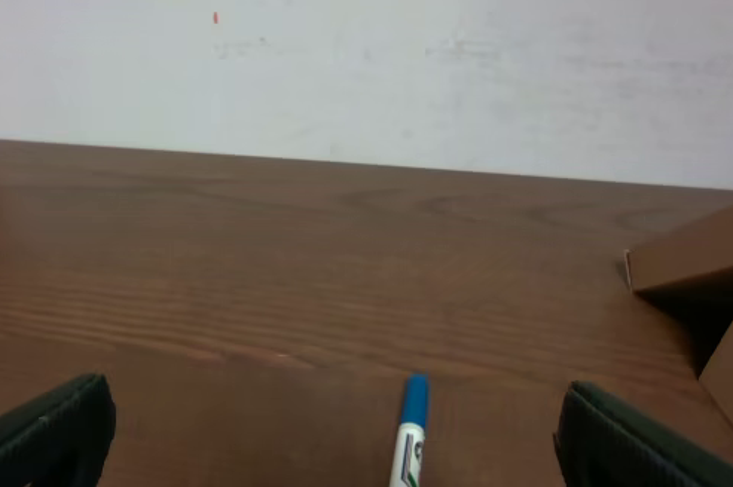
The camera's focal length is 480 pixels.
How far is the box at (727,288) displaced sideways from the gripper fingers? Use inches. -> 10.6 inches right.
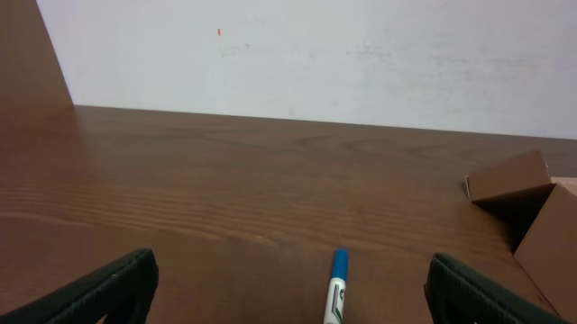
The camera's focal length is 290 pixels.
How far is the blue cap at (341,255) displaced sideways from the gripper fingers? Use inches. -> 2.1 inches right.
